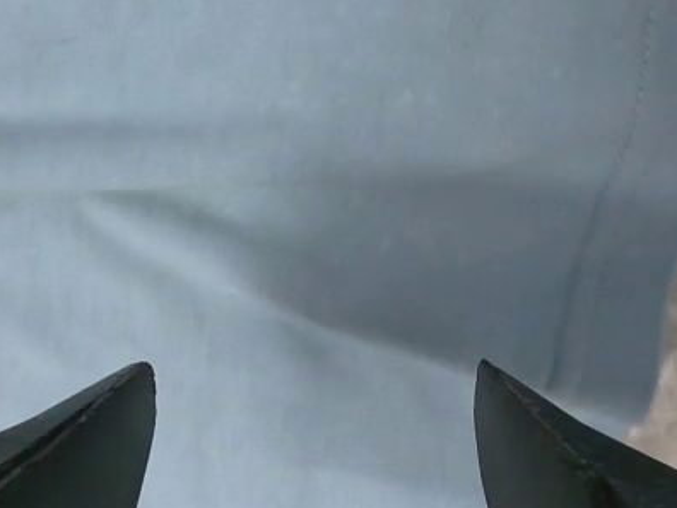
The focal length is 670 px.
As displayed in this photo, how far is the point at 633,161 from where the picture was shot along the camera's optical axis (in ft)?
0.511

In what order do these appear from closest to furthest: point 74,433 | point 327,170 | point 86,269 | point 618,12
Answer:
1. point 74,433
2. point 618,12
3. point 327,170
4. point 86,269

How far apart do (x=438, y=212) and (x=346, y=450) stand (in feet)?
0.257

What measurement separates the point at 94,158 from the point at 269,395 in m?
0.082

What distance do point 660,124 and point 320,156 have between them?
0.078 metres

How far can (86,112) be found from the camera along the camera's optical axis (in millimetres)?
175

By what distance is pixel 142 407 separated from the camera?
0.137 meters

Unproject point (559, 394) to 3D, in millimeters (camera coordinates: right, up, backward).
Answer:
(60, -38, -179)

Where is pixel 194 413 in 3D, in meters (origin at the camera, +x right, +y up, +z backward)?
(-0.044, -0.049, -0.203)

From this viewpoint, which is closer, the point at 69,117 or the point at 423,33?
the point at 423,33

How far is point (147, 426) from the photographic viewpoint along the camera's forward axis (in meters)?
0.142

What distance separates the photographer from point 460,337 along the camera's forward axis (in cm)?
17.9

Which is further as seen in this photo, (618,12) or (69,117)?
(69,117)

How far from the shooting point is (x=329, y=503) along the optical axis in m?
0.207

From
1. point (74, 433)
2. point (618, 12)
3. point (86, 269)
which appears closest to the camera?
point (74, 433)

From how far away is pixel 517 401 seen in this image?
11.5 cm

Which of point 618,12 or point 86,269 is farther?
point 86,269

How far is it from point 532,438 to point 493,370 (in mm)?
35

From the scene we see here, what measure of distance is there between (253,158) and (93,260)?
0.190 feet

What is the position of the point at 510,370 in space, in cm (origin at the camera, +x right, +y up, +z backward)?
(4.6, -3.1, -17.9)

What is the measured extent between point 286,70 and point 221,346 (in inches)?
3.12

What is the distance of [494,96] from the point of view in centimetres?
15.6

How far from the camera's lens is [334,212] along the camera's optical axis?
0.173 meters
